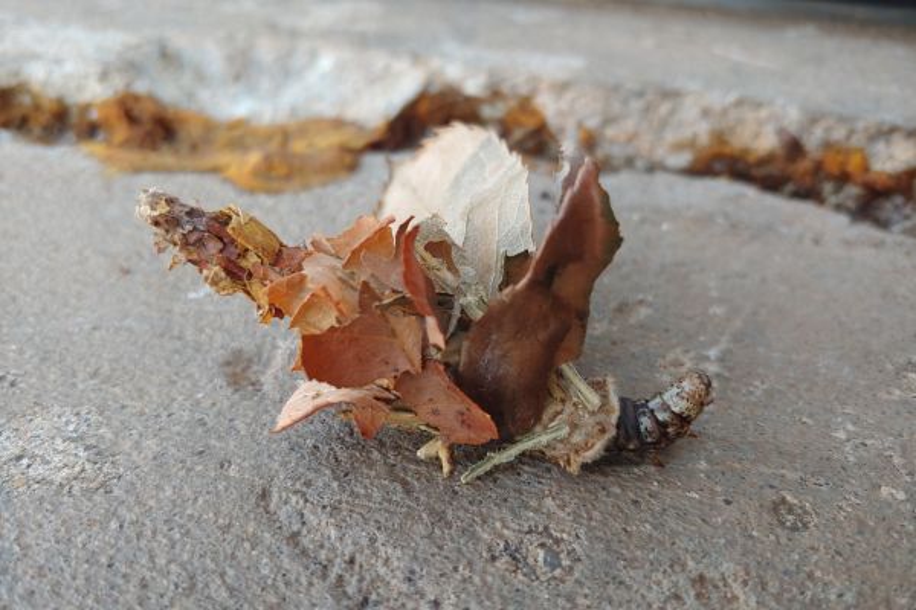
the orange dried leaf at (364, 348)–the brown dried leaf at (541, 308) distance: 0.6 inches
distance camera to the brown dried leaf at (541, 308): 5.0 inches
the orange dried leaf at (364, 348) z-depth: 4.9 inches
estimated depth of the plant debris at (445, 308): 5.2 inches
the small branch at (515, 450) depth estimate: 5.2 inches
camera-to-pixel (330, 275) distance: 5.0 inches
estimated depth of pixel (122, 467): 5.4 inches
